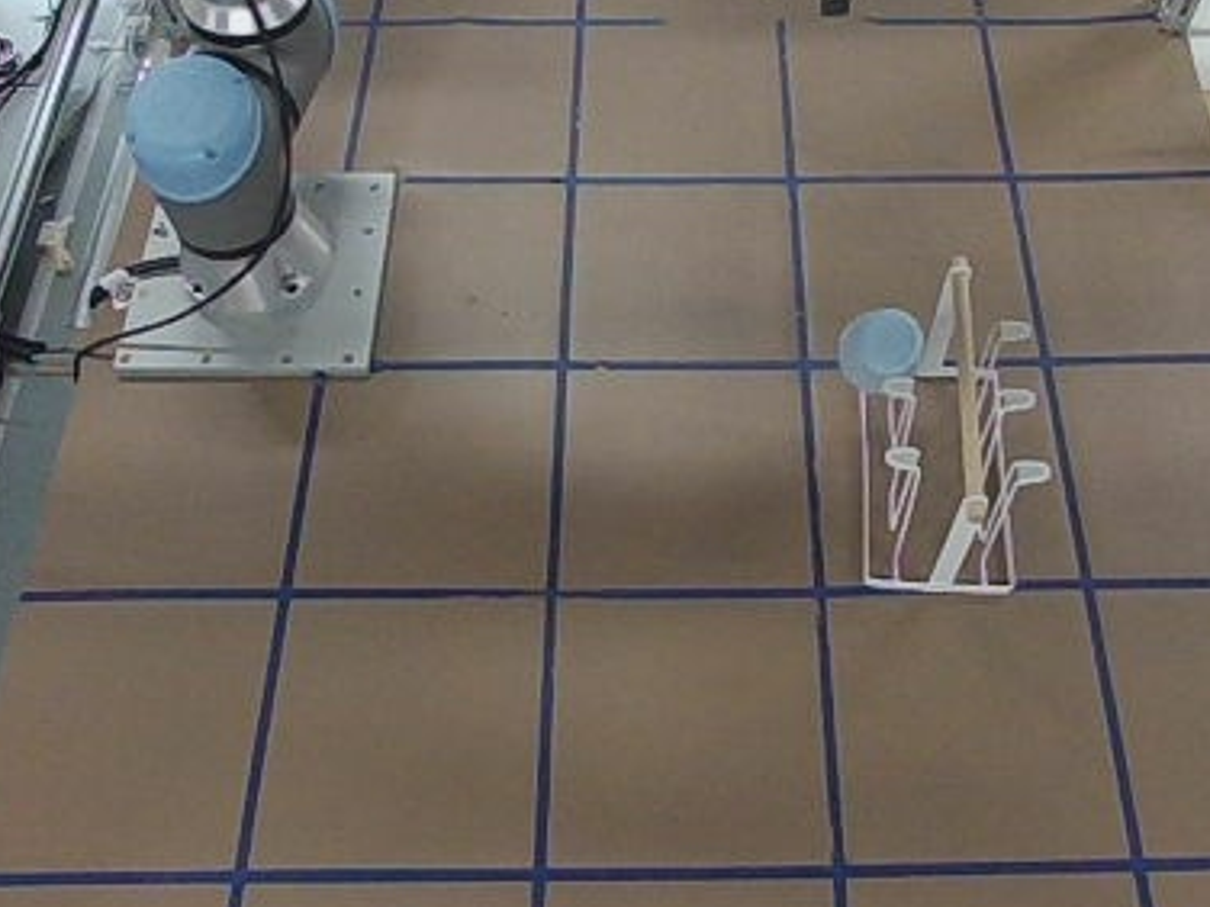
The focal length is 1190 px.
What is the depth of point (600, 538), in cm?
108.7
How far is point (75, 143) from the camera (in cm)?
235.3
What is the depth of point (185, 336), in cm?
118.0
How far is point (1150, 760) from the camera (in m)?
0.981
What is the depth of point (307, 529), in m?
1.094
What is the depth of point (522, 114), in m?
1.348
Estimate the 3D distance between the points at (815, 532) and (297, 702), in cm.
47.8
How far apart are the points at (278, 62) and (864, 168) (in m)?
0.612
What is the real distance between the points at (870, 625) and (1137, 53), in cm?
79.2
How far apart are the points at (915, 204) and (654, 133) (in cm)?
30.0
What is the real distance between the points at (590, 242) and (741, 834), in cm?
61.8
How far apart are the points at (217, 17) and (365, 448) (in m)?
0.412
